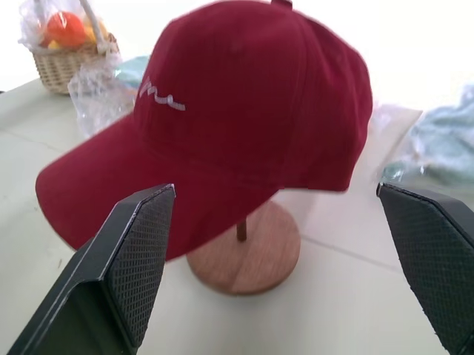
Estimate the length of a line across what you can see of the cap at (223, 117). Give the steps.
Physical span ≈ 23.0 cm
Edges: (37, 192), (363, 62)
Apparent span = √((363 − 37)² + (192 − 62)²) = 351 px
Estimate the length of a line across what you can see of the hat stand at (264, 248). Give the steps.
Physical span ≈ 12.5 cm
Edges: (208, 286), (297, 227)
Apparent span = √((297 − 208)² + (286 − 227)²) = 107 px
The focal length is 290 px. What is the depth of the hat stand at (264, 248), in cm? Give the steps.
Distance = focal length × physical span ÷ apparent span = 290 × 12.5 ÷ 107 = 33.9 cm
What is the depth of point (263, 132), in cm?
16.7
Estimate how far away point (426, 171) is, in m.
0.409
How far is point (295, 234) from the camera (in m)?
0.344
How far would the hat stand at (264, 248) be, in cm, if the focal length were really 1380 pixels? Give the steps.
Distance = focal length × physical span ÷ apparent span = 1380 × 12.5 ÷ 107 = 161.2 cm
